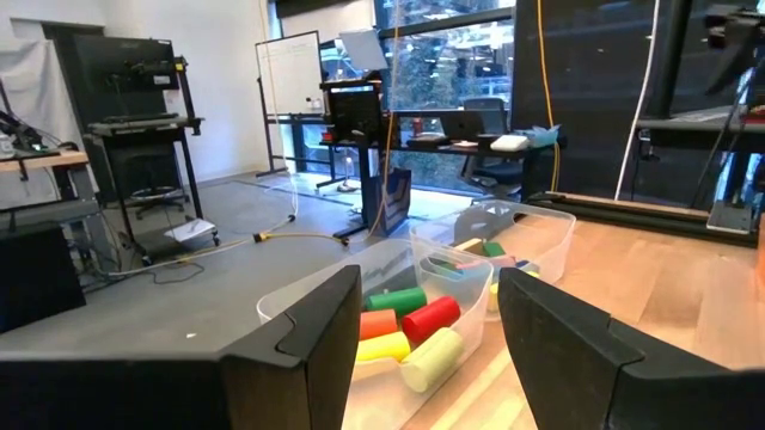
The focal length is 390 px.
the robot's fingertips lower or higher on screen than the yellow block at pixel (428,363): higher
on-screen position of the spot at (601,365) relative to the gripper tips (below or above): below
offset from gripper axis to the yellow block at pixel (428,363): 1.0 inches right, then 6.6 inches down
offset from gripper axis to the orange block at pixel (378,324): 0.7 inches left, then 6.6 inches down
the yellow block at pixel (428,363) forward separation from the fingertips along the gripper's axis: 6.5 inches
